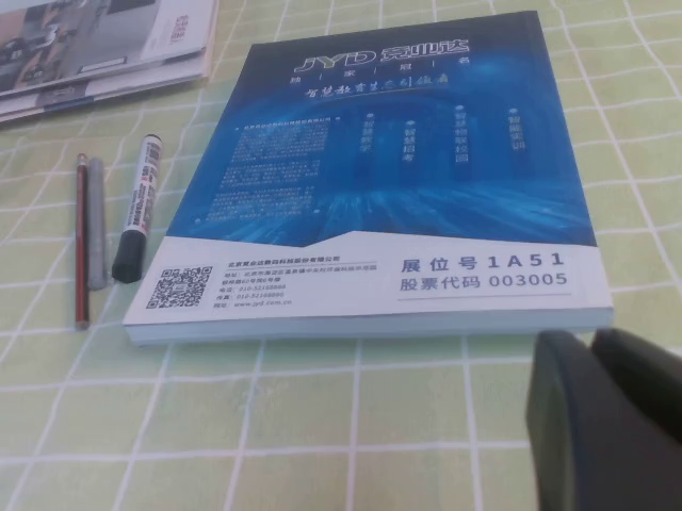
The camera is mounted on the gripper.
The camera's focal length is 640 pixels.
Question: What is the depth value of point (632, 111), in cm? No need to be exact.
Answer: Roughly 38 centimeters.

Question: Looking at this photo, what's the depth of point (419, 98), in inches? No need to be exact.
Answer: Roughly 15 inches.

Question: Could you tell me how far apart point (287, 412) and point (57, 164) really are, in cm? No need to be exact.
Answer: Roughly 30 centimeters.

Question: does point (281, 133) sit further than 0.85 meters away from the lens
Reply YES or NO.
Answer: NO.

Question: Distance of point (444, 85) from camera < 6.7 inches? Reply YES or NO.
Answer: NO.

